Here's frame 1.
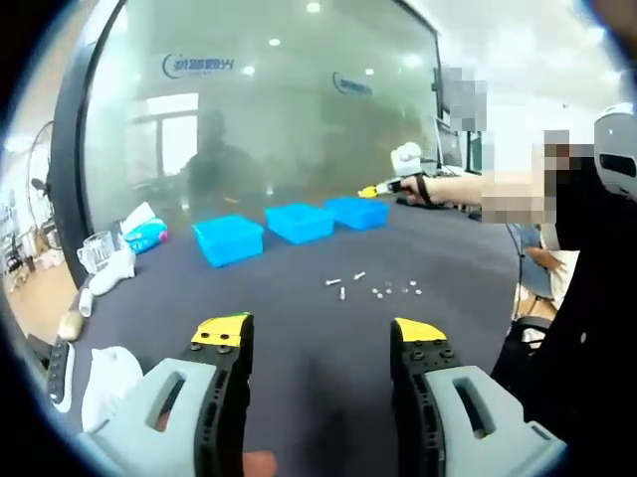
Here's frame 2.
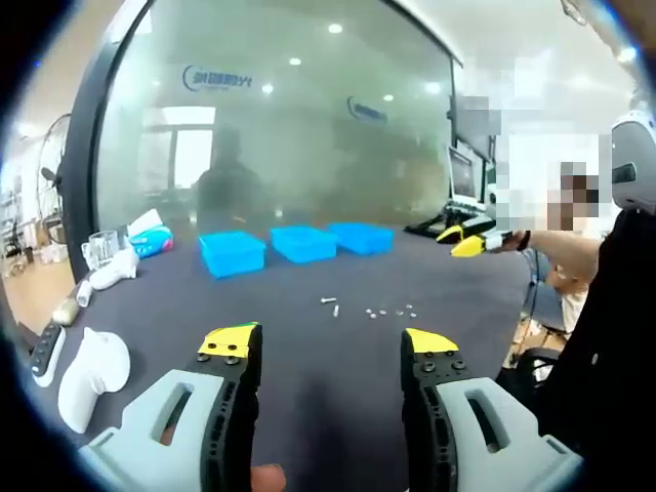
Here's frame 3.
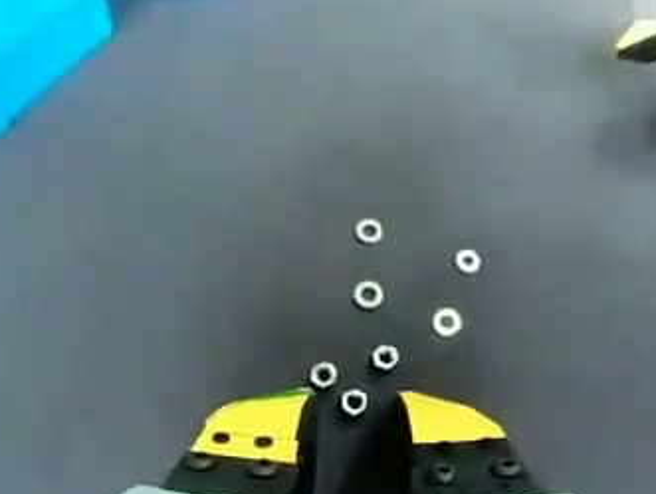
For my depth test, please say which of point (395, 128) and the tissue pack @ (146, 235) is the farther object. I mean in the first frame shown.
Point (395, 128)

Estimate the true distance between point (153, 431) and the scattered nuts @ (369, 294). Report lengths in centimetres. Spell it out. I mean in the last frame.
Nine centimetres

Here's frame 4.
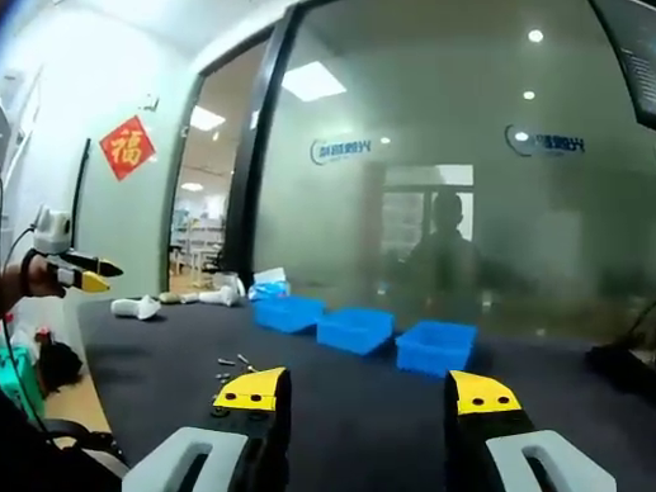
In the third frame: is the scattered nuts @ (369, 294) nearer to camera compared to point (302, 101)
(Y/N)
Y

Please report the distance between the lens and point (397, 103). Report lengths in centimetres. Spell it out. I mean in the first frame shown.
Ninety-four centimetres

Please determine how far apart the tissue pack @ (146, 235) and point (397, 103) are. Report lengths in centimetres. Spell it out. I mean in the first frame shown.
One hundred twenty-two centimetres

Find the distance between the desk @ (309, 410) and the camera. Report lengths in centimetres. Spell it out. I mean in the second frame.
Thirteen centimetres

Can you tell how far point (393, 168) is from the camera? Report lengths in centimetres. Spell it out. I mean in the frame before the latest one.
Seventeen centimetres

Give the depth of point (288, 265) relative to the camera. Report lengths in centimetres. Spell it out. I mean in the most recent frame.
Ninety-seven centimetres

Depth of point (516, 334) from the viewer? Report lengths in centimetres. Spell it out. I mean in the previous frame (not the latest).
Fourteen centimetres

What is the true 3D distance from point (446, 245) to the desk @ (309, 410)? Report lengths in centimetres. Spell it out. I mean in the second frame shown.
Seventy-two centimetres

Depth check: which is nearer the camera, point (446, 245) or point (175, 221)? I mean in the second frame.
Point (175, 221)

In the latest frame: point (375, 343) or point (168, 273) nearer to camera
Point (375, 343)

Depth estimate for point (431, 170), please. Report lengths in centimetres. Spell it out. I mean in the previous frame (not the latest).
Seventeen centimetres

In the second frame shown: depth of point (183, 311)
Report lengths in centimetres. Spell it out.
Twenty-four centimetres

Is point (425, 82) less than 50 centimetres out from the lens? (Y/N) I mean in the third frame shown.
Y

